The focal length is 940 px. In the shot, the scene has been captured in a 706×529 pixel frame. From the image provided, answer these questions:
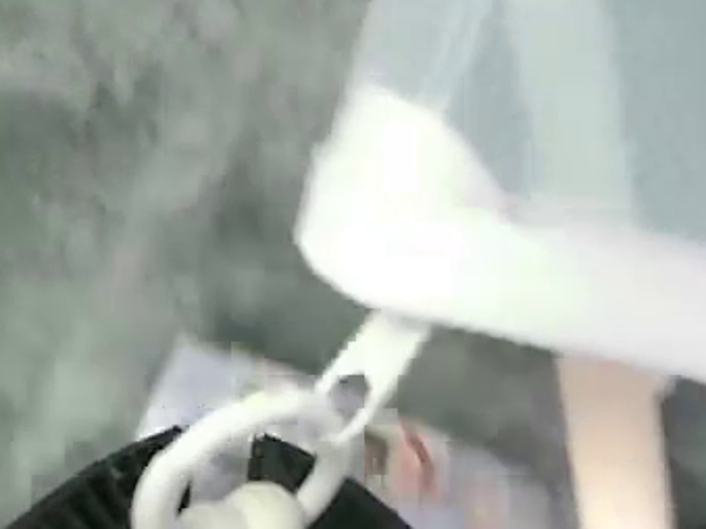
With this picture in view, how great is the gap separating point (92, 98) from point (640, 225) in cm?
8.1

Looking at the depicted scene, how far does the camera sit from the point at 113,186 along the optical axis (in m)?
0.137

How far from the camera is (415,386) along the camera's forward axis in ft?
0.486

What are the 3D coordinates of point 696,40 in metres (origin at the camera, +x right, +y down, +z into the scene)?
(0.047, -0.031, 0.135)

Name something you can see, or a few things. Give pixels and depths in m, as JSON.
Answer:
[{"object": "pencil", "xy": [619, 519], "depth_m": 0.134}]

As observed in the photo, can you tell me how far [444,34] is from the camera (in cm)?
13.3

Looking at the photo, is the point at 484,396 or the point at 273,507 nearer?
the point at 273,507

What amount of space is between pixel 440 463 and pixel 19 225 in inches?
2.81

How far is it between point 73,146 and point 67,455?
5.0 centimetres

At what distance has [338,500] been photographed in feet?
0.373

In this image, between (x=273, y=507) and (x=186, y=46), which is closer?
(x=273, y=507)

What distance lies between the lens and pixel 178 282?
5.55 inches

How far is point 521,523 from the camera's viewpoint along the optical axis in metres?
0.140

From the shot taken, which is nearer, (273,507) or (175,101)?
(273,507)

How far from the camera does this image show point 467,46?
0.439 ft

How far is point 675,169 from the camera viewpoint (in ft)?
0.456

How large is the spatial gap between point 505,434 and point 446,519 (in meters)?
0.020

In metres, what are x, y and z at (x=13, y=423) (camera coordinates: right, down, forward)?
(-0.055, 0.026, 0.147)
